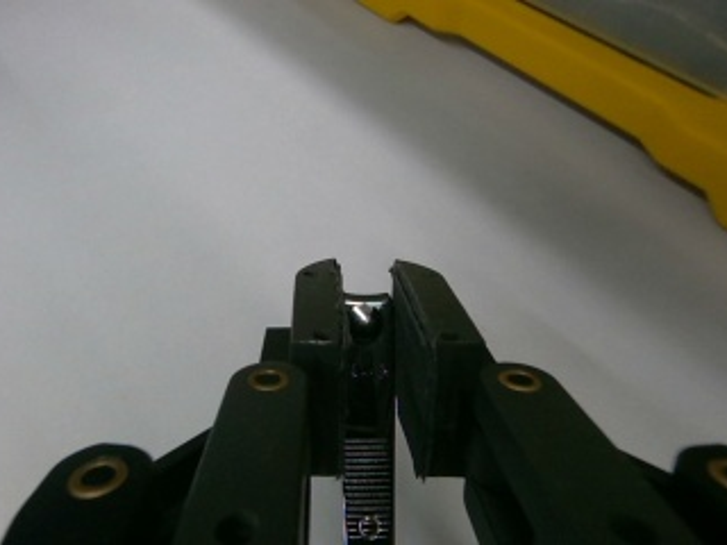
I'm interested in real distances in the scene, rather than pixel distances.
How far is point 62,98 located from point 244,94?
3.08 inches

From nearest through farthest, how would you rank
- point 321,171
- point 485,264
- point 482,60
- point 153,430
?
point 153,430
point 485,264
point 321,171
point 482,60

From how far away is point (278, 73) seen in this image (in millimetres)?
195

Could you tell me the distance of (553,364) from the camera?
0.439 ft

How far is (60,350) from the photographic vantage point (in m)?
0.140

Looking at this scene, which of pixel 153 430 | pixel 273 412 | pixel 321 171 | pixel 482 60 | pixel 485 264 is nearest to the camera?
pixel 273 412

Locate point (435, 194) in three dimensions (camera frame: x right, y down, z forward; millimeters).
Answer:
(23, -25, 163)

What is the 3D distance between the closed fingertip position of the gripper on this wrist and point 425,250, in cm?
4.6

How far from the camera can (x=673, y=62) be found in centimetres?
15.0

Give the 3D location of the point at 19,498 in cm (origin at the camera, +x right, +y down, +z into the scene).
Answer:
(-8.9, 5.9, 12.1)

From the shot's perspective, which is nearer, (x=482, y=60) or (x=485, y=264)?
(x=485, y=264)

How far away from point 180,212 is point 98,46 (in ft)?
0.357

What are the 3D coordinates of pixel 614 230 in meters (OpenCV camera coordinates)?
(0.074, -0.013, 0.153)

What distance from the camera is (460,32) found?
18.7 cm

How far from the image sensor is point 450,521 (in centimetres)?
11.6

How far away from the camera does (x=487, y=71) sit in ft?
0.621

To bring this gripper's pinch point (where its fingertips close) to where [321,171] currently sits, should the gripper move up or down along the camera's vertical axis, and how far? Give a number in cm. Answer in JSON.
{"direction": "up", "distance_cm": 4.1}

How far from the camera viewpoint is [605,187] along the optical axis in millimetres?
161

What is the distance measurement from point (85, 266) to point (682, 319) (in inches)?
6.98

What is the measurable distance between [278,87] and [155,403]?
0.126 meters

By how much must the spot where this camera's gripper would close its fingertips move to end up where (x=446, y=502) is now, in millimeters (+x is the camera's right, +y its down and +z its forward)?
(20, 48, 5)

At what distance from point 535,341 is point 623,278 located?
33mm

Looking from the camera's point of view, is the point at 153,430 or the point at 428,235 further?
the point at 428,235

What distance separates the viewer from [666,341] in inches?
5.35

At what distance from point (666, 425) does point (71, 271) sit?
0.175 metres

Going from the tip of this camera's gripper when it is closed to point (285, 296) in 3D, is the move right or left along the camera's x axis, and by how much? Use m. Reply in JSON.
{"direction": "left", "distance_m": 0.023}

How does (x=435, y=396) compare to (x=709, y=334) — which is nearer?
(x=435, y=396)
